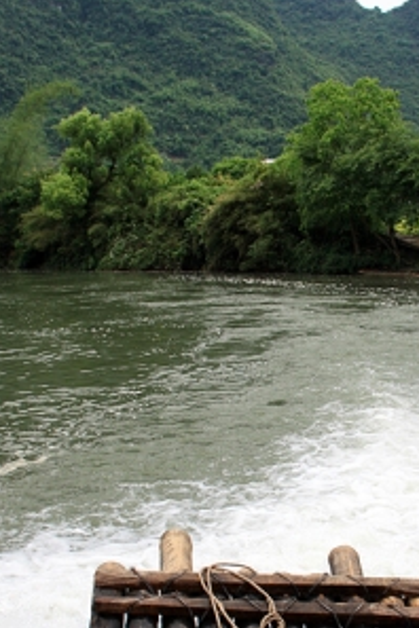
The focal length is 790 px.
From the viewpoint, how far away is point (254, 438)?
28.9 ft

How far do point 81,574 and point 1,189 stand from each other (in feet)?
133

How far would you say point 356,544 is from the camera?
5.96 meters

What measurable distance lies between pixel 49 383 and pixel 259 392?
3378 millimetres

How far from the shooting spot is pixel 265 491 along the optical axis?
7.10m

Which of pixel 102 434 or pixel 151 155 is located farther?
pixel 151 155

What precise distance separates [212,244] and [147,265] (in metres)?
3.86

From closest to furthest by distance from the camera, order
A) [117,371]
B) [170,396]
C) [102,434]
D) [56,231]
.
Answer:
[102,434] < [170,396] < [117,371] < [56,231]

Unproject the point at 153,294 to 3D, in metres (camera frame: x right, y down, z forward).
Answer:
(-1.84, -0.59, 26.21)

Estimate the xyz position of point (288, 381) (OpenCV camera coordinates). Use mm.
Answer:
(1213, 1040, 11907)

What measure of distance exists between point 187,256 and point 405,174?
11736 mm

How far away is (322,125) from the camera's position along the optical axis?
33.6 metres

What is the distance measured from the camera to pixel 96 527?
6.37 meters

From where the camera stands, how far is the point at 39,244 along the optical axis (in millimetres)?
40464

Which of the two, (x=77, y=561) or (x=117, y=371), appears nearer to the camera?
(x=77, y=561)

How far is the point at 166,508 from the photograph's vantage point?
673cm

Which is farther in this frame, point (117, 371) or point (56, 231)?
point (56, 231)

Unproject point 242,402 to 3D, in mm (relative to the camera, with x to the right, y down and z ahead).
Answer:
(446, 1210, 10572)

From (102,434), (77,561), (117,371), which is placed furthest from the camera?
(117,371)

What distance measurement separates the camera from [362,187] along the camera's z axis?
30783 mm

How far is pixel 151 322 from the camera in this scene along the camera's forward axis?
19.3 m

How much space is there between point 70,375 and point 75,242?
2866 cm

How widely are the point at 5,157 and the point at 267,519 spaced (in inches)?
1612
